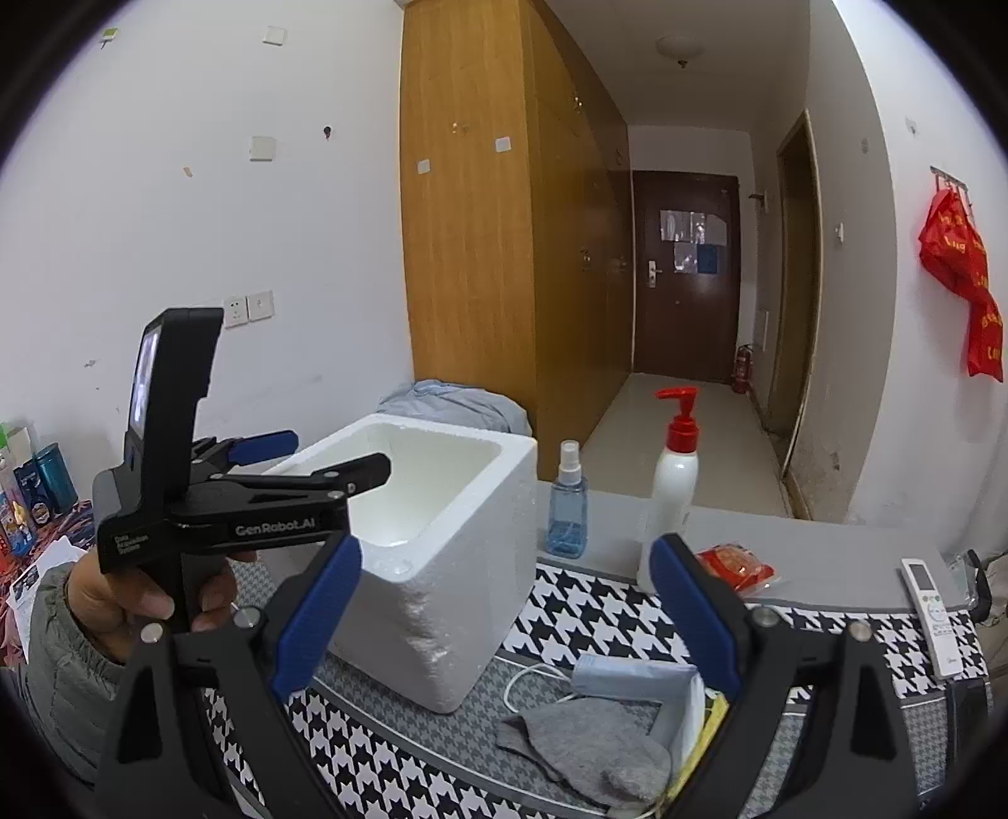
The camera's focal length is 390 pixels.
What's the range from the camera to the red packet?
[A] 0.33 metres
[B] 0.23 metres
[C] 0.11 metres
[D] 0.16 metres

A

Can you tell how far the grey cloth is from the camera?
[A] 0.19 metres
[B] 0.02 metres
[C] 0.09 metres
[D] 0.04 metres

A

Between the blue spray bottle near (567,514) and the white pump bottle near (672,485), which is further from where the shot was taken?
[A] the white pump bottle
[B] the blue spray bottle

B

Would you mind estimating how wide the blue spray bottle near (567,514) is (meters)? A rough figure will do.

0.04 metres

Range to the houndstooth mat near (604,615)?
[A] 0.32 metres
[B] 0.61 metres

A

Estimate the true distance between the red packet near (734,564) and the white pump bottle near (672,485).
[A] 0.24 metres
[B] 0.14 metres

B

